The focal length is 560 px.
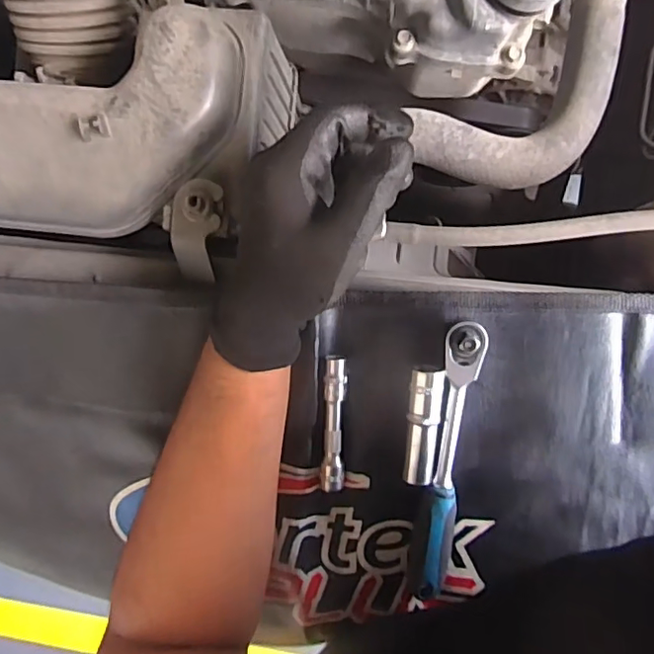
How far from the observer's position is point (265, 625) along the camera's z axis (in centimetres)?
42.7

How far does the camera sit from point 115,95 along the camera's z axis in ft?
1.090

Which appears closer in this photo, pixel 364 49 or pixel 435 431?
pixel 435 431

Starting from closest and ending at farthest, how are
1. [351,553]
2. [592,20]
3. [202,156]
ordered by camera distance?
[202,156] < [351,553] < [592,20]

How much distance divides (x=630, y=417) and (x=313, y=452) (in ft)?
0.677

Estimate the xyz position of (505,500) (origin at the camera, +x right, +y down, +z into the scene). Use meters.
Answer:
(0.122, 0.118, 0.381)

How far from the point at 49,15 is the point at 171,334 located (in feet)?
0.727

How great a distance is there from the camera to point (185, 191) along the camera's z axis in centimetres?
35.2

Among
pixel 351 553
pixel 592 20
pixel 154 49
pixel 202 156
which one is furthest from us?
pixel 592 20

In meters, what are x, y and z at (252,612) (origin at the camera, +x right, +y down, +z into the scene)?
(-0.050, 0.191, 0.375)

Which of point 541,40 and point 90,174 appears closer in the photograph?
point 90,174

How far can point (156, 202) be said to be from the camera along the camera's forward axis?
365 mm

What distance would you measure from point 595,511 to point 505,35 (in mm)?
329

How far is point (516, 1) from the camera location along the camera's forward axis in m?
0.369

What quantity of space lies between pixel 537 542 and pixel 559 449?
75 mm

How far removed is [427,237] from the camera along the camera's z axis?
1.228ft

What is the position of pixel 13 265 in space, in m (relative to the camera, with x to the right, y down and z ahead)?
(-0.233, -0.046, 0.415)

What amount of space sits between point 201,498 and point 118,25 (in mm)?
322

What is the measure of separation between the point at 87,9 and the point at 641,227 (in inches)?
15.32

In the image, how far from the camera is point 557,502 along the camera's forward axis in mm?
375

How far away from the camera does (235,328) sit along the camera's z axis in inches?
12.68

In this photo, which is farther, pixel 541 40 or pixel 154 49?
pixel 541 40

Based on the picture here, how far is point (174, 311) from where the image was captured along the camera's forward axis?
380mm
